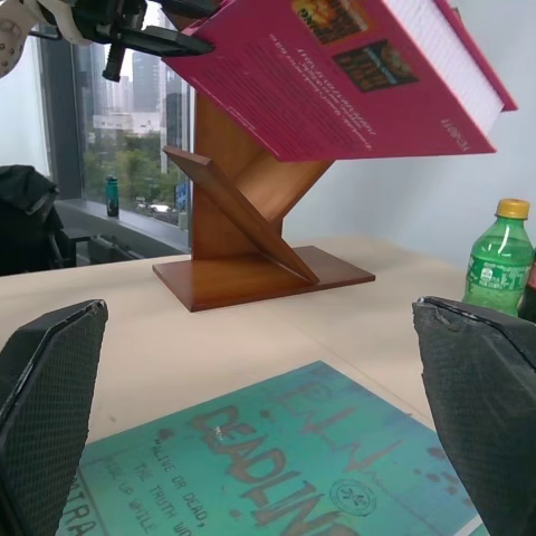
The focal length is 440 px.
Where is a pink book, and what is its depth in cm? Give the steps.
Location: (325, 78)
Edges: (188, 80), (499, 80)
Span in pixels = 499 − 188 = 311 px
Actual span ≈ 26.2 cm
Depth = focal length × actual span ÷ span in pixels = 440 × 26.2 ÷ 311 = 37.1 cm
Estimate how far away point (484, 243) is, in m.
0.47
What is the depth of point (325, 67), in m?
0.34
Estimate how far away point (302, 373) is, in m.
0.38
